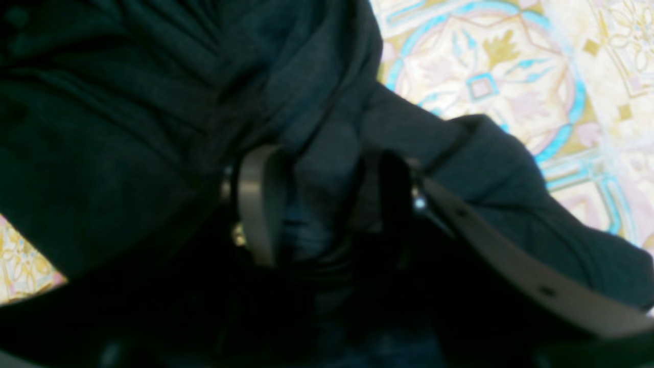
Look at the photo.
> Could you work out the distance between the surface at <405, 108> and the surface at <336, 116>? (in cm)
2.9
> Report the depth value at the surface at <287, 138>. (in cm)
11.0
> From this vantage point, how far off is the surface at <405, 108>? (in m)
0.116
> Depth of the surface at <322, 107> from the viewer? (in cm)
11.4
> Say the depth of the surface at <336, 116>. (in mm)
112
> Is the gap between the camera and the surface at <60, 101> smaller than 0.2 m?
yes
